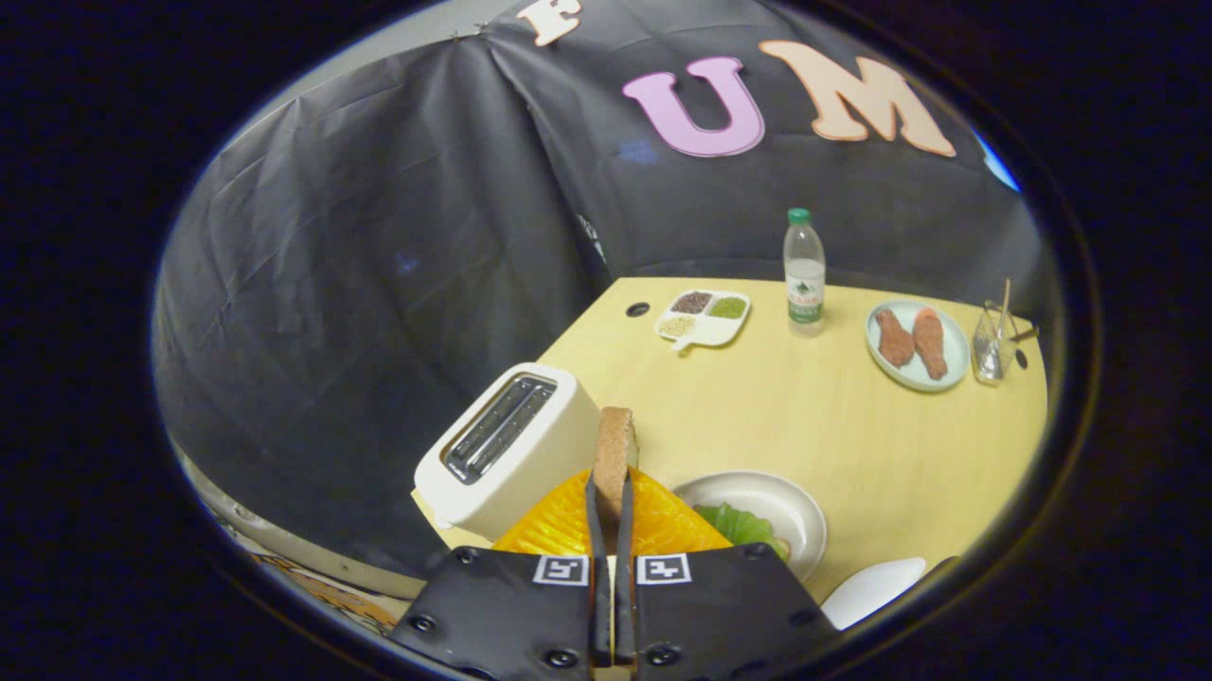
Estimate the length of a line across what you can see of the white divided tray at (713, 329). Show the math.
Actual span ≈ 17.5 cm
Edge pixels: (655, 324), (749, 311)
Span in the image = sqrt((749 - 655)^2 + (324 - 311)^2) = 95 px
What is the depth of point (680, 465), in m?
0.353
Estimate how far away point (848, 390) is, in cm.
33.3
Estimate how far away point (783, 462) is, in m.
0.303
